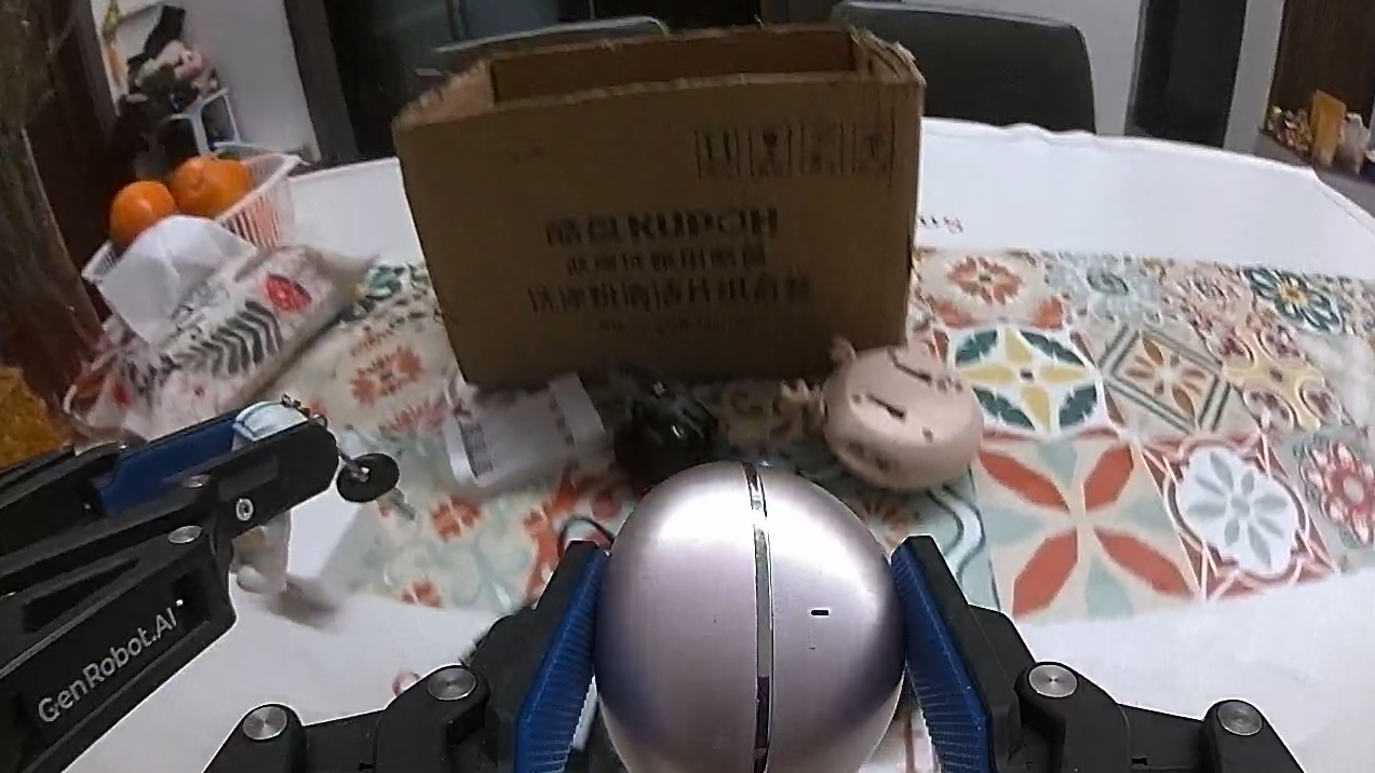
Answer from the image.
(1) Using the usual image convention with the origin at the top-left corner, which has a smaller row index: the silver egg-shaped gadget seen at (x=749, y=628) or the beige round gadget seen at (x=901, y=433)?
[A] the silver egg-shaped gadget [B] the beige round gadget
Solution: [B]
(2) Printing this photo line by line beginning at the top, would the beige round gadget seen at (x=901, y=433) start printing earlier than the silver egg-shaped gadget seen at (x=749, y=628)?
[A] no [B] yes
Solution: [B]
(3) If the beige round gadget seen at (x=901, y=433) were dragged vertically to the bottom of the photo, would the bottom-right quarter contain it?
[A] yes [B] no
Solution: [A]
